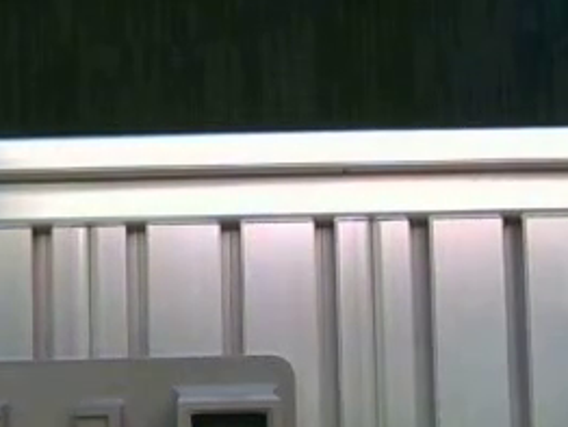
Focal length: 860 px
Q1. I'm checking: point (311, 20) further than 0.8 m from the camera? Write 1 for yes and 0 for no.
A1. 1

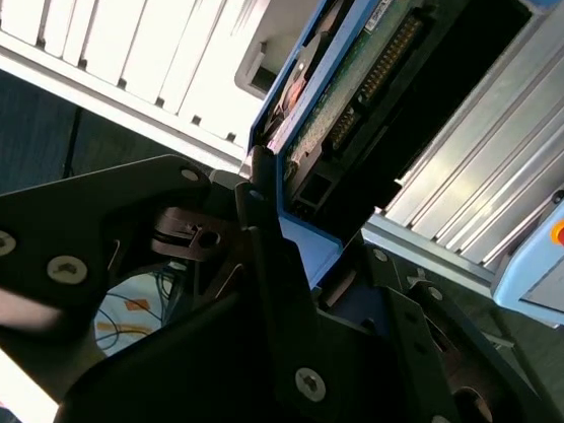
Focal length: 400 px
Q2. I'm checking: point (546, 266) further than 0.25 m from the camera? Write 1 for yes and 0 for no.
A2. 1

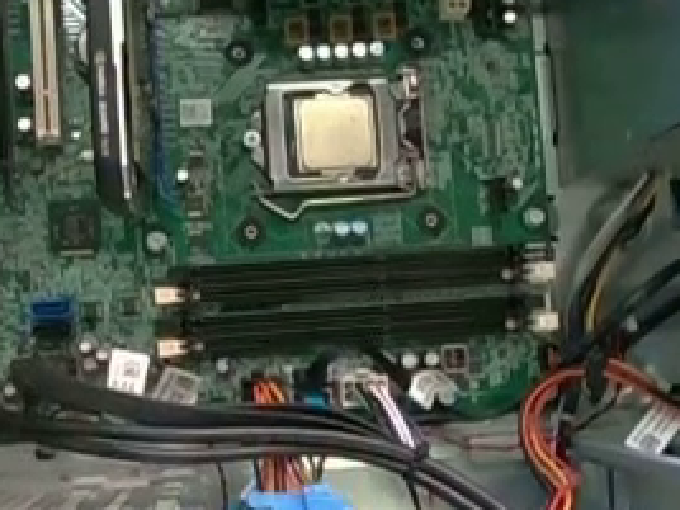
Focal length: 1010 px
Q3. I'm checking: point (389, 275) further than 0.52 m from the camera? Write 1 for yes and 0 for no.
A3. 0

